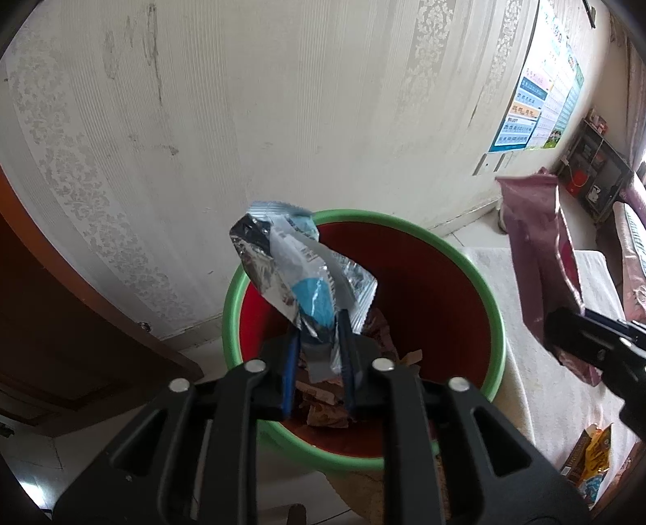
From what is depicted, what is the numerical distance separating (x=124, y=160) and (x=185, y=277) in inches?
9.93

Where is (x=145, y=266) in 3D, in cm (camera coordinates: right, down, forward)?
(-29.2, 0.9, 33.8)

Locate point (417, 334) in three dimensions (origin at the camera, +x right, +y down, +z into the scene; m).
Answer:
(0.124, 0.095, 0.305)

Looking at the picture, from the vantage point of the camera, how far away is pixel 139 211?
26.5 centimetres

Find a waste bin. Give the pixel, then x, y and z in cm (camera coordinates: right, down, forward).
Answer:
[492,325], at (15.2, 5.7, 18.3)

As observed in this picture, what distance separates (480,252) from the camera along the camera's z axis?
0.916ft

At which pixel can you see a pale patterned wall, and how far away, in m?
[241, 121], 0.253 m

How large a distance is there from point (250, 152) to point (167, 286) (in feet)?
0.957

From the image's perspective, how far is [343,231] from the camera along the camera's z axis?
0.269 metres

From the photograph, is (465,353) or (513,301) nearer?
(465,353)

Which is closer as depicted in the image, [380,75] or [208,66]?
[208,66]

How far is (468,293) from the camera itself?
22.1 cm

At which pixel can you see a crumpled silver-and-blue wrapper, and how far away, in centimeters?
(290, 268), 10.1 centimeters

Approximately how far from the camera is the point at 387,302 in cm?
32.9

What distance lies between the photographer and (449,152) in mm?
502

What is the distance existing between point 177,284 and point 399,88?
0.509 meters

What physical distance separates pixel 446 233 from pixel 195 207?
88.5 cm

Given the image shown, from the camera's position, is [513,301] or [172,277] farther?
[172,277]

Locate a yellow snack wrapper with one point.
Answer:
[594,459]

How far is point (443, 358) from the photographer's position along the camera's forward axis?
0.250 m

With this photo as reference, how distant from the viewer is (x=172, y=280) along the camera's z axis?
39.6 cm
